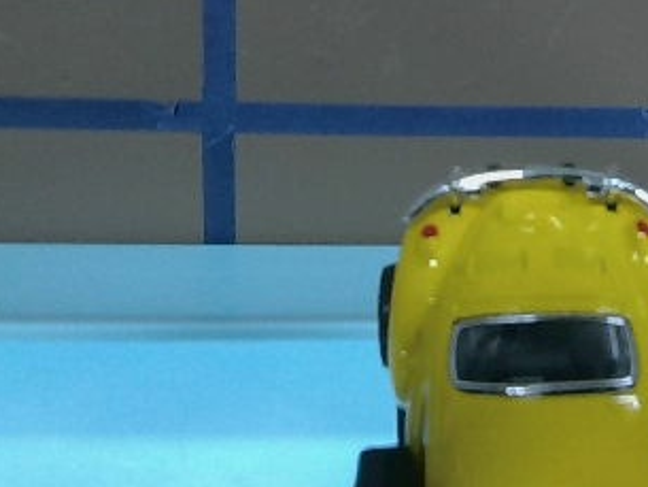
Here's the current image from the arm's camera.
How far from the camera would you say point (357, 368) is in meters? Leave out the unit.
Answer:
0.331
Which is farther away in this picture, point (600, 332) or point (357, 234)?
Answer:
point (357, 234)
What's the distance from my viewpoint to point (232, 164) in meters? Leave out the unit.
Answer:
0.319
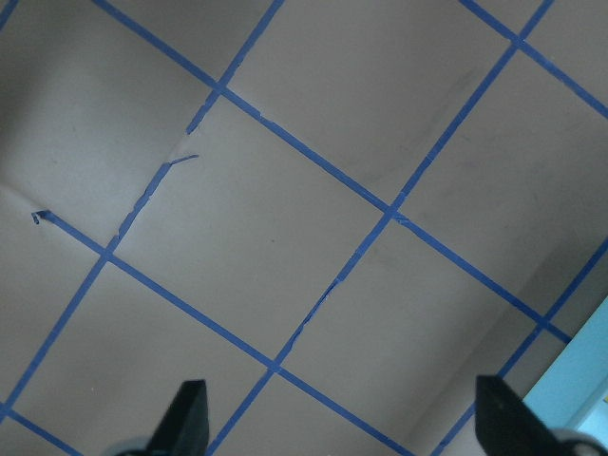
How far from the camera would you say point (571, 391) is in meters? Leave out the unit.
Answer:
0.496
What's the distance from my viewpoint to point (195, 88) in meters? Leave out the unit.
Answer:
0.508
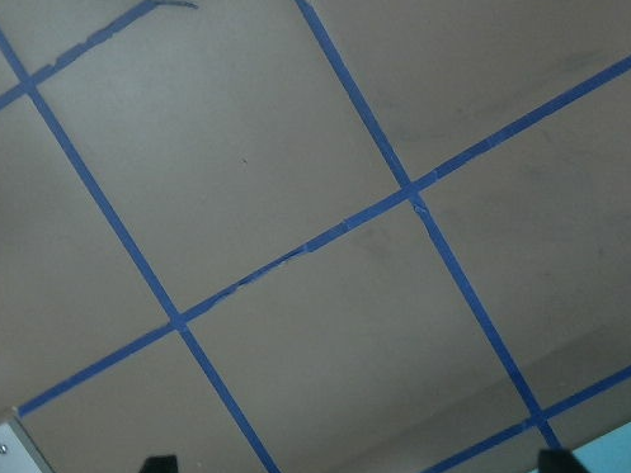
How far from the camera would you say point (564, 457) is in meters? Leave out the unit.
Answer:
0.138
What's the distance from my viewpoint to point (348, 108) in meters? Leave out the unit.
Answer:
0.507
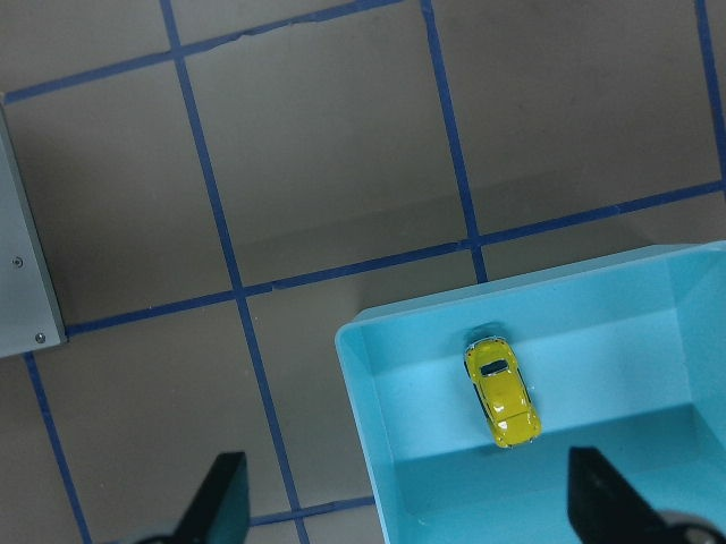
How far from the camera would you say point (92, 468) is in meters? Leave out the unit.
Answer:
0.571
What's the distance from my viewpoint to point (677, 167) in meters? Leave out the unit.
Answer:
0.492
